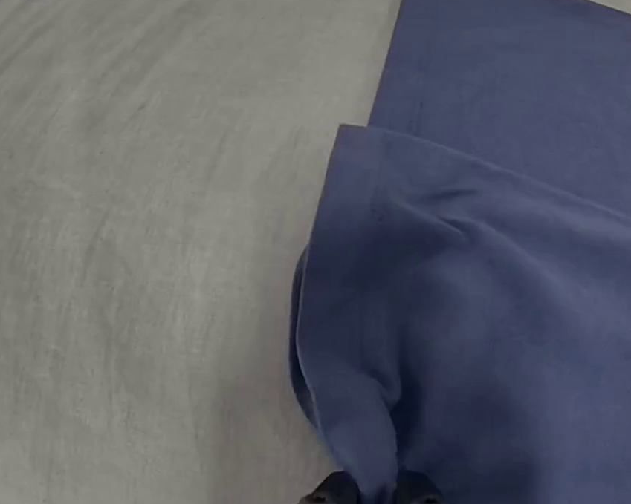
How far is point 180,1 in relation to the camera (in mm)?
229

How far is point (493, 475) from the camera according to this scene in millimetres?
110

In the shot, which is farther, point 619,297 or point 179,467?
point 619,297

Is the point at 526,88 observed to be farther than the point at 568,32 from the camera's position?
No

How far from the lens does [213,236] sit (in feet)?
0.462

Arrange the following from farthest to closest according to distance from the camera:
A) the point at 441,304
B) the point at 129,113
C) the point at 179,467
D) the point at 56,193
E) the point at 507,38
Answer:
the point at 507,38, the point at 129,113, the point at 56,193, the point at 441,304, the point at 179,467

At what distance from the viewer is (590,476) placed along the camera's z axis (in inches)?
4.17

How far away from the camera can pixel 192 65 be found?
191 millimetres

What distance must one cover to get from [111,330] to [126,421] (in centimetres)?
3.0

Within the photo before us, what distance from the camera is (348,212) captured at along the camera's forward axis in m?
0.144

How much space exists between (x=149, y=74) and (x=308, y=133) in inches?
3.73

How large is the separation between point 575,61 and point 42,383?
11.48 inches

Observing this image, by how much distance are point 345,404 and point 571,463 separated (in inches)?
3.13

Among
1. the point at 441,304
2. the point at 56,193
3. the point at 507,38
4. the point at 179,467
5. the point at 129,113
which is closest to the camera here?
the point at 179,467

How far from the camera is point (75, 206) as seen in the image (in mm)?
151

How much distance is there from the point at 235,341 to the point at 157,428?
35mm

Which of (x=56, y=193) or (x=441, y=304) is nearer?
(x=441, y=304)

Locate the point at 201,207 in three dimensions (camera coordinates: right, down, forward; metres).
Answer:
(-0.041, -0.016, 0.147)

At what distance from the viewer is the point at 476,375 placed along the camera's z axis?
12.1 cm

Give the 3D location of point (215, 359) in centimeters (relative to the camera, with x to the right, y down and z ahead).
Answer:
(-3.0, 3.1, 12.0)

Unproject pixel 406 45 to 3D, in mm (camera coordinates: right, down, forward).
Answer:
(43, -106, 196)

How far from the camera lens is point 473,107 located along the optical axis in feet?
0.578

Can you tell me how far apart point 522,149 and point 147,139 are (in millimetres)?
159
